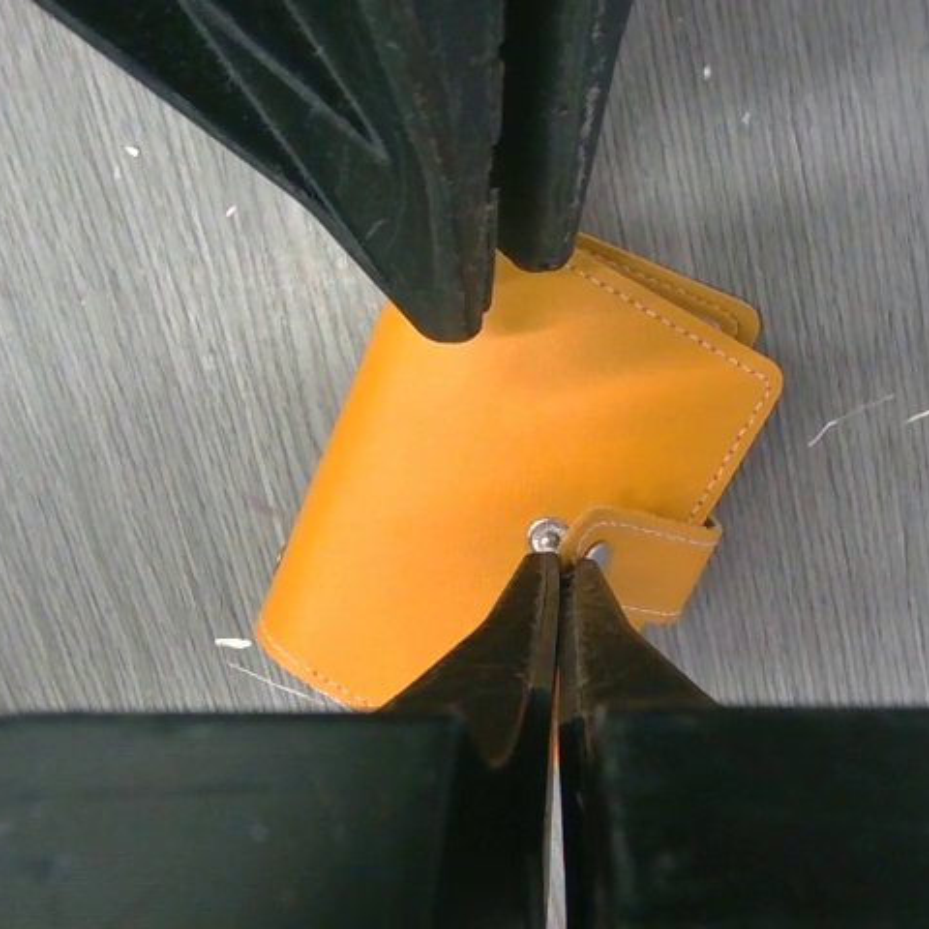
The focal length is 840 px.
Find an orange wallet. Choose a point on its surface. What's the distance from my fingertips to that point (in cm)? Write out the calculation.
Where the fingertips would meet: at (555, 576), depth ≈ 14.9 cm
Orange wallet: at (579, 420), depth ≈ 15.8 cm
Forward = object depth - fingertip depth = 15.8 - 14.9 = 0.9 cm
Right of the fingertips ≈ 0.4 cm
Down from the fingertips ≈ -2.8 cm
Total distance = √(forward² + right² + down²) = √(0.9² + 0.4² + (-2.8)²) = 3.0 cm
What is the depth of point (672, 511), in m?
0.162
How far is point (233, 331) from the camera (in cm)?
18.2
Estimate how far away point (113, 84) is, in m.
0.171
